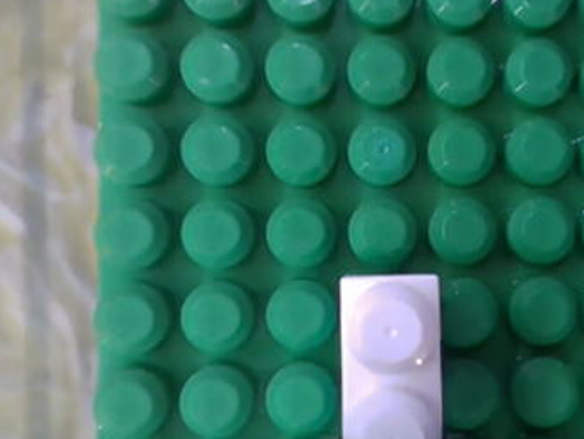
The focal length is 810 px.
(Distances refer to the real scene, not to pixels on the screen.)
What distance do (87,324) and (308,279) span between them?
152 millimetres

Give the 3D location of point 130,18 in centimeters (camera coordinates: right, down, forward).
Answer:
(-5.1, -6.4, 27.0)

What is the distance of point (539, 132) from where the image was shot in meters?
0.26

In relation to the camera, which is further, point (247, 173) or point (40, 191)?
point (40, 191)

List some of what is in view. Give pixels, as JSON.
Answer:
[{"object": "white brick", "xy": [390, 357]}]

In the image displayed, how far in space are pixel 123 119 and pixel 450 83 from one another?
104mm

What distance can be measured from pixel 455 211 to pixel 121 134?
10.7 centimetres

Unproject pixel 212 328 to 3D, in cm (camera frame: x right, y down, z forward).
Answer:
(-2.3, 3.3, 25.0)

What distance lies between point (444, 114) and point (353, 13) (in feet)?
0.15

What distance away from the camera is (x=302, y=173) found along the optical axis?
258 mm

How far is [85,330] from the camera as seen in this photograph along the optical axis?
1.221 ft

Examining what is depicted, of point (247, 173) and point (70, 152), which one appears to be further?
point (70, 152)

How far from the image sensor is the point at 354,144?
0.26 m

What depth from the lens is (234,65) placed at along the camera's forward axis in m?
0.26

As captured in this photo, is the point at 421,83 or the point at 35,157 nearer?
the point at 421,83

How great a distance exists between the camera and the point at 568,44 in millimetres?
266

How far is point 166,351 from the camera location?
26.1 cm

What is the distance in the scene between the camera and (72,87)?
0.38 meters
